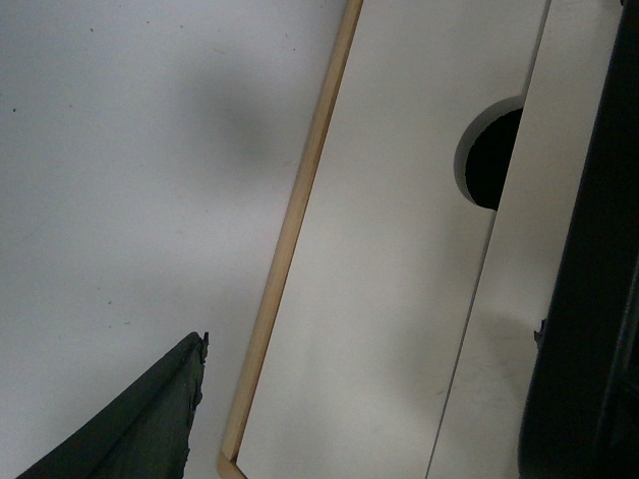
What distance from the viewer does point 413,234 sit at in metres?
0.161

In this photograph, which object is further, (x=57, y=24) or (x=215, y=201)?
(x=215, y=201)

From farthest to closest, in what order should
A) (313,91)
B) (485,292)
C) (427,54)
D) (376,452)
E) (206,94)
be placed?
1. (313,91)
2. (206,94)
3. (427,54)
4. (376,452)
5. (485,292)

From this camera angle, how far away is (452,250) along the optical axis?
146mm

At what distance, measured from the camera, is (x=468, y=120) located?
0.507ft

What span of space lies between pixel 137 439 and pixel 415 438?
97 millimetres

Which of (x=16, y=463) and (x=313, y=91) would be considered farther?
(x=313, y=91)

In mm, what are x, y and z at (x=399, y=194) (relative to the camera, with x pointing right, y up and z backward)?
(34, 19, -173)

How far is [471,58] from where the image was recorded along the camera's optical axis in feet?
0.521

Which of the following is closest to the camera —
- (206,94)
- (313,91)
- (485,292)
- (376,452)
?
(485,292)

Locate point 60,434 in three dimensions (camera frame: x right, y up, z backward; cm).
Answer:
(-11.3, -8.5, -17.4)

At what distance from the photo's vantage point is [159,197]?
0.628 feet

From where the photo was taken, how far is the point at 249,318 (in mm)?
229

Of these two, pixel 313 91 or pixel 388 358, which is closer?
pixel 388 358

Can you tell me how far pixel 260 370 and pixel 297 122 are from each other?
0.141 meters

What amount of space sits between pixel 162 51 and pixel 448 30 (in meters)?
0.128

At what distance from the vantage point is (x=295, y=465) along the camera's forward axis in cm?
17.8

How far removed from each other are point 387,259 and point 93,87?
0.473ft

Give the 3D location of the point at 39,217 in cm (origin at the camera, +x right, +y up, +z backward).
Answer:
(-11.4, 0.9, -16.3)

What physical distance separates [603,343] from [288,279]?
16.3 cm

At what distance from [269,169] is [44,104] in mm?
106

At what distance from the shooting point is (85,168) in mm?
172

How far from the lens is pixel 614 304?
69 millimetres
